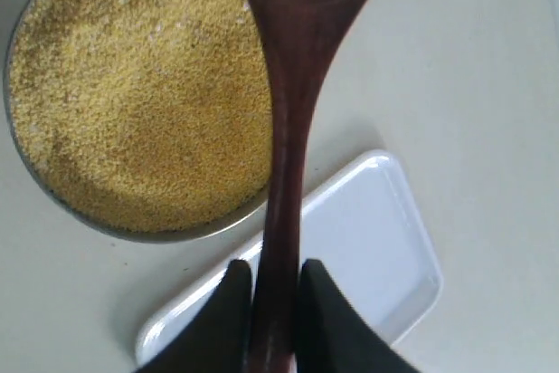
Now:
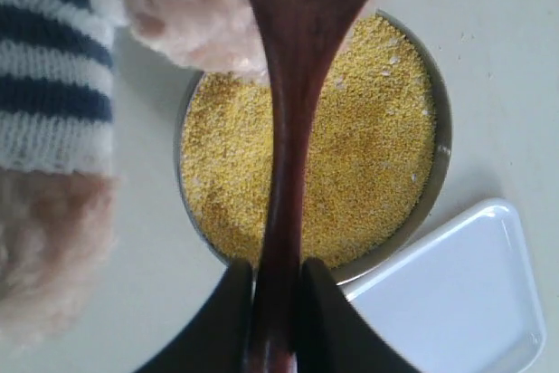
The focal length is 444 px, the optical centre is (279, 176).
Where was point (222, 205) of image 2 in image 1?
[70, 156]
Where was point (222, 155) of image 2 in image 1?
[63, 100]
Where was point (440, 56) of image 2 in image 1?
hidden
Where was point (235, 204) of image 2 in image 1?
[85, 155]
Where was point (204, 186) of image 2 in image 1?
[46, 135]
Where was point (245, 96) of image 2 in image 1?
[85, 35]
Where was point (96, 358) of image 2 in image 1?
out of view
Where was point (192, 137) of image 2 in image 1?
[23, 78]
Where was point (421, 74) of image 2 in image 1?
hidden
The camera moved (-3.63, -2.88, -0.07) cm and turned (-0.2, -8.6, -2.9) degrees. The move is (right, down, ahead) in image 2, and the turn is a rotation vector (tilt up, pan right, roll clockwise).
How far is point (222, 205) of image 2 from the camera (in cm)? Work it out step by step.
Match in image 1: (70, 156)
Lens distortion: small
With the camera's turn undone = (70, 156) rotated by (0.2, 8.6, 2.9) degrees = (148, 147)
Shift in x = 148 - 222 = -74 px
Pixels from centre = 148 - 279 = -131 px
Depth = (focal length * move right - pixels from centre * move ahead) / shift = (444 * (-3.63) - (-131) * (-0.07)) / (-74) = (-1611.72 - 9.17) / (-74) = -1620.89 / (-74) = 21.9 cm
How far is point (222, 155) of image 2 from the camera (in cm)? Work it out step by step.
Match in image 1: (63, 100)
Lens distortion: small
With the camera's turn undone = (63, 100) rotated by (0.2, 8.6, 2.9) degrees = (144, 94)
Shift in x = 144 - 222 = -78 px
Pixels from centre = 144 - 279 = -135 px
Depth = (focal length * move right - pixels from centre * move ahead) / shift = (444 * (-3.63) - (-135) * (-0.07)) / (-78) = (-1611.72 - 9.45) / (-78) = -1621.17 / (-78) = 20.8 cm
